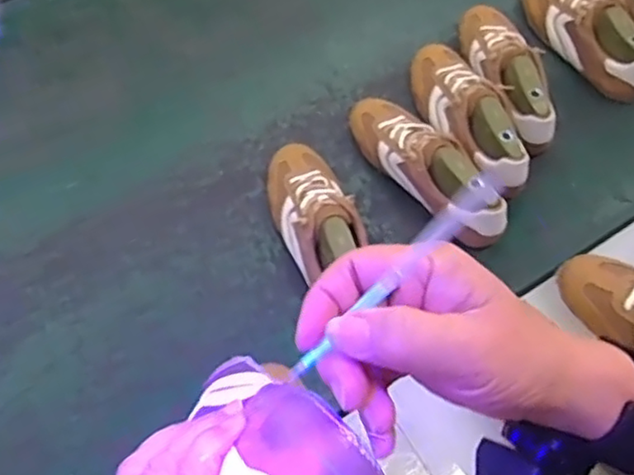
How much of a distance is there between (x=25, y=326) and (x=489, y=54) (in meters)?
0.685

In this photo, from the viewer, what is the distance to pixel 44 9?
1.016m

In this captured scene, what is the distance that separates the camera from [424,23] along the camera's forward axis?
992 mm

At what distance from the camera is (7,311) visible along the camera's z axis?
0.754m

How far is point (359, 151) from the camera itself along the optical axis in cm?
86.6

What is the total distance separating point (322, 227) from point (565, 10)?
52.6 cm

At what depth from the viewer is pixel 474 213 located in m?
0.722

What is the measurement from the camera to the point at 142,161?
85.1cm

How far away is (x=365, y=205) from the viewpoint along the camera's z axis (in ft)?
2.728

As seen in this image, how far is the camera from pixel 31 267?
784mm

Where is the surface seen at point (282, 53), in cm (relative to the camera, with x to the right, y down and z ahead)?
(-5.2, -28.6, 94.4)

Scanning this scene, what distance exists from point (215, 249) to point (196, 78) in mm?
288

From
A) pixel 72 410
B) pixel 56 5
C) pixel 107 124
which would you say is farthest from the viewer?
pixel 56 5

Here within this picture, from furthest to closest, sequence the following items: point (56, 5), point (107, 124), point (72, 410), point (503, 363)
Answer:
point (56, 5), point (107, 124), point (72, 410), point (503, 363)

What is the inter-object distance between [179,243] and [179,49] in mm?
337

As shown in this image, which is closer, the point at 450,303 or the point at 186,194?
the point at 450,303

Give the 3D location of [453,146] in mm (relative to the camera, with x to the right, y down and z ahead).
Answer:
(166, -114, 763)

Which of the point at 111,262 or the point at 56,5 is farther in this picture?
the point at 56,5

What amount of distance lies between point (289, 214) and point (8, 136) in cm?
41.0

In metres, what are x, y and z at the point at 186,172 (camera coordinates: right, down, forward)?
(-0.175, -0.091, 0.848)

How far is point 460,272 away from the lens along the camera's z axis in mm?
271

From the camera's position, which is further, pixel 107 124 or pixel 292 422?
pixel 107 124

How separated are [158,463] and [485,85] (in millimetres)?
648
